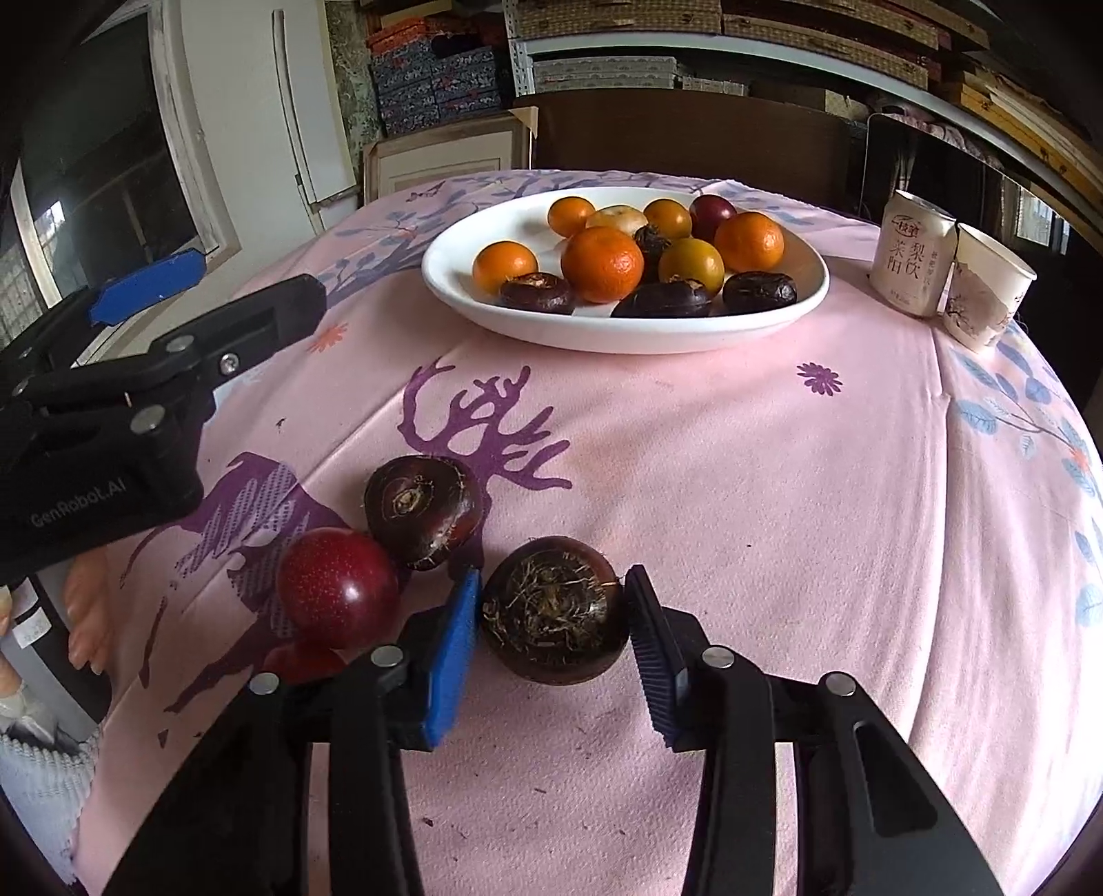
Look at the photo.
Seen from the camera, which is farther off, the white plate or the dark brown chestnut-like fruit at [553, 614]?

The white plate

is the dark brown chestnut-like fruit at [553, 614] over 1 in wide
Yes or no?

Yes

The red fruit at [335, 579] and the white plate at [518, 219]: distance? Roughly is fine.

Around 12 in

